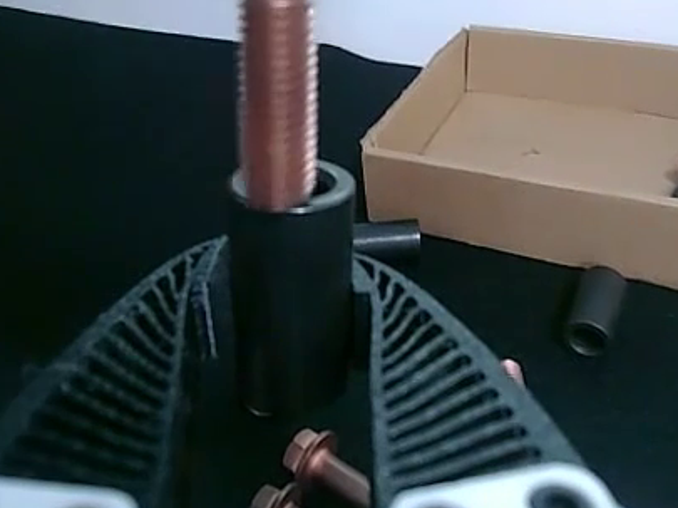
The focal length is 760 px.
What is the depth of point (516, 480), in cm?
7.7
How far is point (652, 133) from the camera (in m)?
0.29
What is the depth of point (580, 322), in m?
0.22
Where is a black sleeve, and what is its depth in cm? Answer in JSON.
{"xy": [293, 304], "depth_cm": 10.9}
